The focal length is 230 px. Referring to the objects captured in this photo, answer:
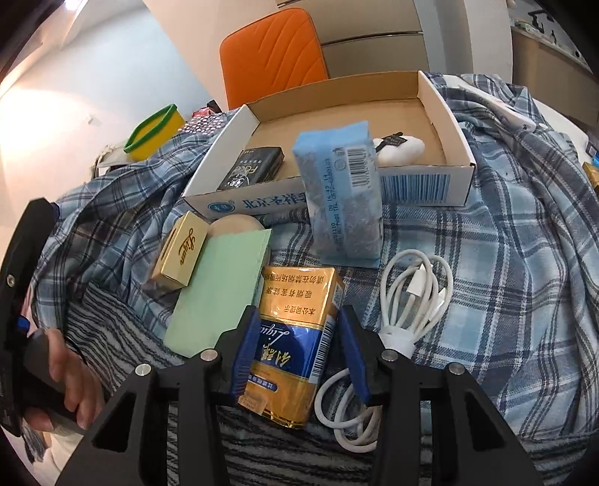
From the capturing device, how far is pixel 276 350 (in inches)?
4.06

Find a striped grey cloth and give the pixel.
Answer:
(284,452)

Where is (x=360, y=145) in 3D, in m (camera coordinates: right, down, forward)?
(0.029, -0.051, 0.099)

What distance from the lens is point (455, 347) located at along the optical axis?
0.098 metres

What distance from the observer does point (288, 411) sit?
0.282 feet

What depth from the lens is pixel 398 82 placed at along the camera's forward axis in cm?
19.8

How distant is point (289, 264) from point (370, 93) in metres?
0.232

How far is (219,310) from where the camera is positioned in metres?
0.135

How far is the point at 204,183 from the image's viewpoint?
0.220 m

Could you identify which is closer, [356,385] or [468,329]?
[356,385]

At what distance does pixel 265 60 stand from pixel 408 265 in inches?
24.77

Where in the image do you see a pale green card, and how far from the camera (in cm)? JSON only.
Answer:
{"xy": [221, 292], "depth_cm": 14.2}

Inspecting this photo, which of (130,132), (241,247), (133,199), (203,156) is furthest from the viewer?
(130,132)

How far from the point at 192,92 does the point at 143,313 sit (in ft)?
11.307

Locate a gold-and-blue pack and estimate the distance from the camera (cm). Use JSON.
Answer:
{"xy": [295, 336], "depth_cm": 10.1}

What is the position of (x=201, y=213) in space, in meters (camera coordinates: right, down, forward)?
(-0.098, -0.039, 0.215)

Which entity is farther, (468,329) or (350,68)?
(350,68)

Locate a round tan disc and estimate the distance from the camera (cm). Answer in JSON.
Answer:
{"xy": [235, 224], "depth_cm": 17.7}

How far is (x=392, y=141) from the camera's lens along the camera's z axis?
147 mm

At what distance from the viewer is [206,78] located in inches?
49.21

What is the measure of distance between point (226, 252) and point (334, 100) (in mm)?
233
